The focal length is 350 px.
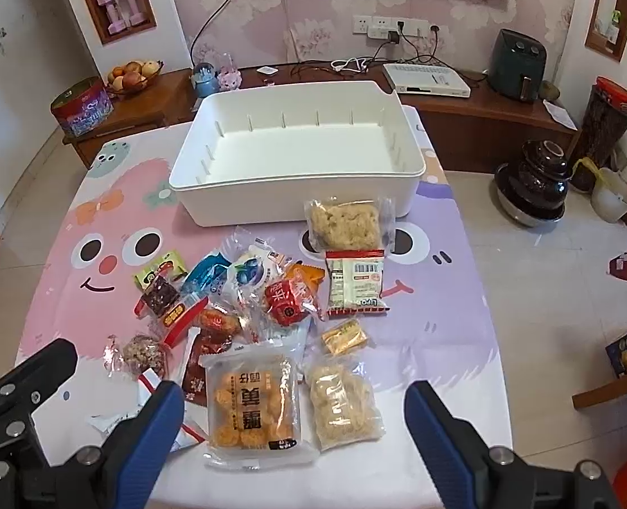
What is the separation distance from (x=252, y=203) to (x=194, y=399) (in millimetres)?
237

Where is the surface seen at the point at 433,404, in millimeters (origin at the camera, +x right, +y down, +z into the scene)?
(39, 47, 98)

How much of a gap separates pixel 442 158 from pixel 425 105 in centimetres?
30.0

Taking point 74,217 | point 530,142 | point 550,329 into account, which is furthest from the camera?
point 530,142

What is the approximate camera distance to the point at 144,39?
1142mm

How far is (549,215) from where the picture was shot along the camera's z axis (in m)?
1.161

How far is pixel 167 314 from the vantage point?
1.170 ft

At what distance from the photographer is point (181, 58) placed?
1.252 meters

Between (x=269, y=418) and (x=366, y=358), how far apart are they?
0.121 m

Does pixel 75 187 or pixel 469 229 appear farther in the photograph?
pixel 75 187

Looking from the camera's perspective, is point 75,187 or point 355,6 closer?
point 355,6

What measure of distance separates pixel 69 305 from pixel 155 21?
130.0 centimetres

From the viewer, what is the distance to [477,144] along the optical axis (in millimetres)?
1313

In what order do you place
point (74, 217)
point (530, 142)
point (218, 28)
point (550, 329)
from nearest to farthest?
point (74, 217) < point (550, 329) < point (530, 142) < point (218, 28)

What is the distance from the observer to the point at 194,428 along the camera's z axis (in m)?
0.301

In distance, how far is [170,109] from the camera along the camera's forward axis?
1.119 metres

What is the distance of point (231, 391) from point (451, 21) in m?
1.640

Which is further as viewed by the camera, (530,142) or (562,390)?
(530,142)

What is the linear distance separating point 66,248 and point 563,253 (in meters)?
1.642

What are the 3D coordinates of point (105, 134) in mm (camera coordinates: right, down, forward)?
(-782, -487, 1094)

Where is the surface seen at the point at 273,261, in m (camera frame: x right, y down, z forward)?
(-0.043, 0.007, 0.367)

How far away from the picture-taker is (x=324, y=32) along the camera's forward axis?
129.2 centimetres

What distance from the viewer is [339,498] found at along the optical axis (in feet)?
0.848
